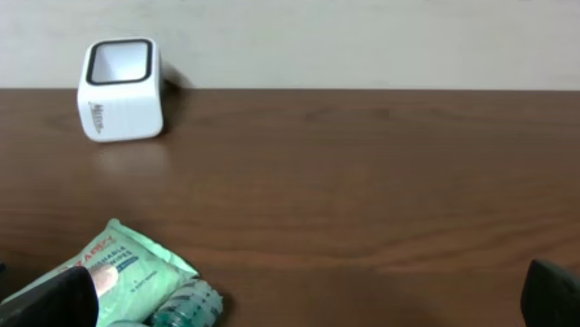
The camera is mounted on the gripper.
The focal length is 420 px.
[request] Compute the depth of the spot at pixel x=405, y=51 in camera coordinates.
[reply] The depth is 57.0 cm.
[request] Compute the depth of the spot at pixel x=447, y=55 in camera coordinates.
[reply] The depth is 57.2 cm.
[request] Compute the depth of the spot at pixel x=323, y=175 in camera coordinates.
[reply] The depth is 42.4 cm.
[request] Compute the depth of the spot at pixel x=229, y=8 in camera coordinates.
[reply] The depth is 54.8 cm.
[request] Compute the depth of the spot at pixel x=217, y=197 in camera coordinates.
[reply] The depth is 39.9 cm.
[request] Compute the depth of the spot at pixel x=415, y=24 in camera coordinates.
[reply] The depth is 54.9 cm.
